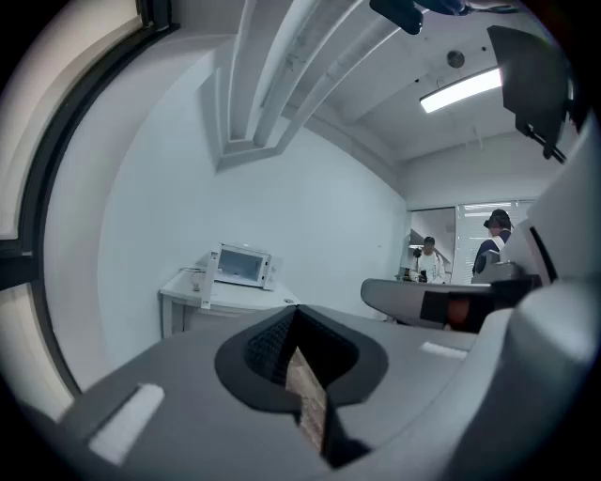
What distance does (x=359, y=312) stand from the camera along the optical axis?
1855mm

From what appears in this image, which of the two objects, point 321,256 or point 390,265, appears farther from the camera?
point 390,265

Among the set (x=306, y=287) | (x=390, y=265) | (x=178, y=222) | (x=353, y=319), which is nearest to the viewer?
(x=353, y=319)

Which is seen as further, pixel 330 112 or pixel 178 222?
pixel 330 112

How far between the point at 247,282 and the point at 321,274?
89.2 centimetres

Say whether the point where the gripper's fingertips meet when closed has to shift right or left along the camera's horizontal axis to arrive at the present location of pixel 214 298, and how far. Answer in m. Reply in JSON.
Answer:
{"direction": "left", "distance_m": 0.440}

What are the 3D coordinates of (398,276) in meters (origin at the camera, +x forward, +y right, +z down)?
(2.340, 1.854, 0.709)

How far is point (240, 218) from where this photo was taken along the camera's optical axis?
1180 millimetres

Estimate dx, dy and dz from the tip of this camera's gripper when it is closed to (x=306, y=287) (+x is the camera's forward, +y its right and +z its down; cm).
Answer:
(135.9, 5.5, 45.6)

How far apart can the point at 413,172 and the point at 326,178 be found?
241.7cm

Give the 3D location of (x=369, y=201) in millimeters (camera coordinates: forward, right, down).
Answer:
(1915, 1000, -551)

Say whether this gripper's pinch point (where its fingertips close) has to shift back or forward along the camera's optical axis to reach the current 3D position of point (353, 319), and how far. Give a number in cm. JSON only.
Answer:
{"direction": "back", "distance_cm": 3.0}

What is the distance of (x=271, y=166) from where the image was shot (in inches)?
50.96

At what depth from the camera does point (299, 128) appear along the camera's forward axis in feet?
3.120

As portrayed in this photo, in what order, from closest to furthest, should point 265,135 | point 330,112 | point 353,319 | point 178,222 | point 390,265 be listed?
point 353,319
point 178,222
point 265,135
point 330,112
point 390,265

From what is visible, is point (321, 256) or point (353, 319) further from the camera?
point (321, 256)

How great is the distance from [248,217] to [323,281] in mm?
1048

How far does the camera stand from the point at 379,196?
80.25 inches

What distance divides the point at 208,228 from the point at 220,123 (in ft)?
2.638

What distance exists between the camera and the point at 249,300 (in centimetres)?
73.7

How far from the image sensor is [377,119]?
1.837m

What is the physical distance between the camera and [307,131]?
4.818 ft

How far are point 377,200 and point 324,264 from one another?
1.365 m

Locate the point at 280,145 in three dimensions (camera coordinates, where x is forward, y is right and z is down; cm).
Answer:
(120.8, -19.5, -90.2)

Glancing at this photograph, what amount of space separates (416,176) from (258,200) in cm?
319.6

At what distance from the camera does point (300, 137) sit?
1423 millimetres

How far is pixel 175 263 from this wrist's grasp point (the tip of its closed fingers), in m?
0.974
